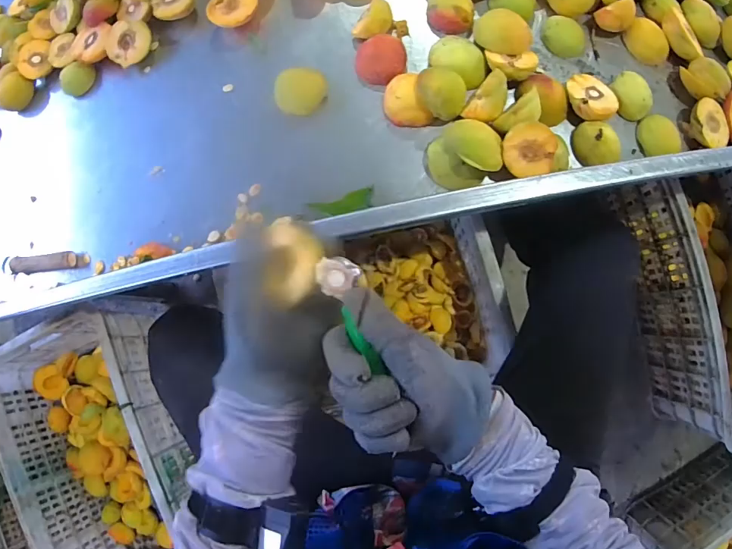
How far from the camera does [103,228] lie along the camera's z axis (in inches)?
19.47

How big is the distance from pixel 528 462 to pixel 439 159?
28.3 cm

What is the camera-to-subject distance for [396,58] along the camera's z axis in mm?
472

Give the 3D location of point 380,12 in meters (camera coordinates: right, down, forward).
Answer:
(0.028, -0.289, 0.459)

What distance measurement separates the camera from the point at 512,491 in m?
0.30

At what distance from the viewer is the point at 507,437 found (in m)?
0.31

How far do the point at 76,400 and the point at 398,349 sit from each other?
2.425ft

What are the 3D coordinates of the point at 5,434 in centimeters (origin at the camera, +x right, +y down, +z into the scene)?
(-64.6, 29.3, 62.1)

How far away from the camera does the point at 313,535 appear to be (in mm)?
418

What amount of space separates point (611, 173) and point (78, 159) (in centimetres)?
62.2

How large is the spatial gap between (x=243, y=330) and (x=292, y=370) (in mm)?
47

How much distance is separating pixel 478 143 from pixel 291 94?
20.4 cm

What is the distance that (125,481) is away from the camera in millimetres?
785

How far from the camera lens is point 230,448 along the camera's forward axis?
30.7cm

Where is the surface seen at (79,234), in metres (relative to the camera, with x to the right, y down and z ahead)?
(-0.353, -0.055, 0.498)

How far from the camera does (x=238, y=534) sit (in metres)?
0.30

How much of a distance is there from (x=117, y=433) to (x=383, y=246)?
61.0 cm

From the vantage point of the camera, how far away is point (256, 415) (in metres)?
0.31
